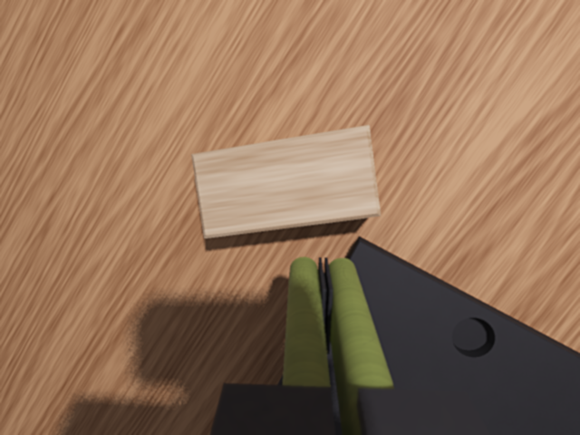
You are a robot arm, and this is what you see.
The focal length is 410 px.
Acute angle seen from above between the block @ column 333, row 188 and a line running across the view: 8°
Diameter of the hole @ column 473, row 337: 0.7 inches
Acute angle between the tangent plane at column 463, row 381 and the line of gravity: 90°
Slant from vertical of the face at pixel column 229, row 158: 90°
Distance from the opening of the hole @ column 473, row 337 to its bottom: 0.3 inches
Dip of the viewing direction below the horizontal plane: 80°
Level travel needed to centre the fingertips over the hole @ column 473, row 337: 2.9 inches
